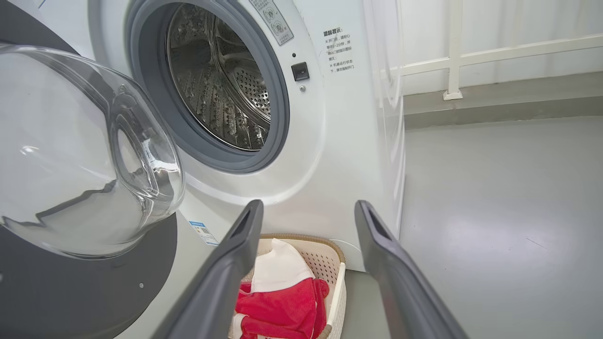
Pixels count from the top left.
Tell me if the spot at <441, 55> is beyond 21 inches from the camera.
yes

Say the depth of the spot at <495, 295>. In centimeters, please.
45.7 centimeters

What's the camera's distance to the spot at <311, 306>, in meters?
0.458 meters

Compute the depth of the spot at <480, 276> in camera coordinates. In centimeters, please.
49.6 centimeters

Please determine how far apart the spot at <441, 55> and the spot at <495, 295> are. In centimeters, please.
105.1 centimeters

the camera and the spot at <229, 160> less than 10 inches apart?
no

